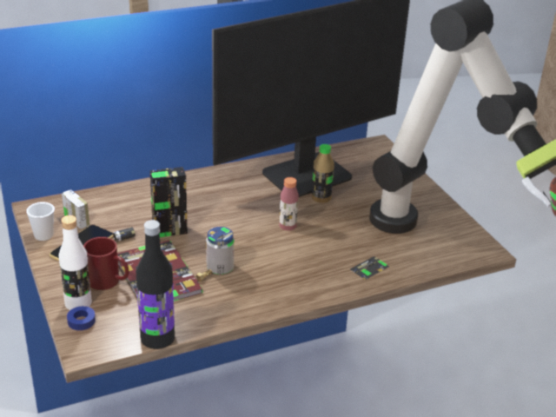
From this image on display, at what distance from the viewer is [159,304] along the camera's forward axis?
183.8 cm

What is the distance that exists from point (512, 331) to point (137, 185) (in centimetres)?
168.5

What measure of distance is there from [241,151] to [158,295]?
0.628 meters

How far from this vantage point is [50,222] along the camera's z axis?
7.208 feet

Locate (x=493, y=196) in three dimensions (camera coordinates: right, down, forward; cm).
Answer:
(102.5, -5.6, 419.1)

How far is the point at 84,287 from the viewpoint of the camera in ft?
6.474

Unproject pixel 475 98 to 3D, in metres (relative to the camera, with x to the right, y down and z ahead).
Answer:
(1.132, -0.629, 5.058)

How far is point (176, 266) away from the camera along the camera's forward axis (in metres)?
2.127

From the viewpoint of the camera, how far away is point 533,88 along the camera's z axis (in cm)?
520.2

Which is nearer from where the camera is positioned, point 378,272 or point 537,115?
point 378,272

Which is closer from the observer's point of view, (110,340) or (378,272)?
(110,340)

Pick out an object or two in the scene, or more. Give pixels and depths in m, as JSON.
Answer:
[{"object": "bottle", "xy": [155, 292], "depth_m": 1.818}, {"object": "box", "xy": [76, 208], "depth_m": 2.240}]

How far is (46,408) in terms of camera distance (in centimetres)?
296.0

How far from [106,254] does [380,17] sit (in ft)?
3.210

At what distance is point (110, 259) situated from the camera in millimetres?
2028

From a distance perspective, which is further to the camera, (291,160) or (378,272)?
(291,160)

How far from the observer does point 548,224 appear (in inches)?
157.93

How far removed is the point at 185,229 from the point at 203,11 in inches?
24.32
